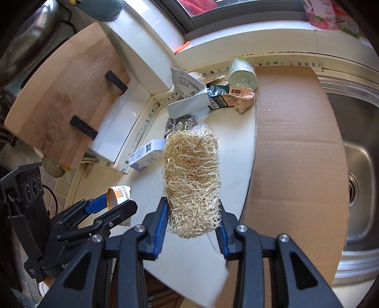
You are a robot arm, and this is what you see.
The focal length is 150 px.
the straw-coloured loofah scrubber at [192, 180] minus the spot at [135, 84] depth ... -0.300 m
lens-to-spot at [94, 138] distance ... 0.286 m
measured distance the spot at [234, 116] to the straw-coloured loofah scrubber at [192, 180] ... 0.234 m
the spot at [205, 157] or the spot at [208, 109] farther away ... the spot at [208, 109]
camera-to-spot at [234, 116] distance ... 0.285 m
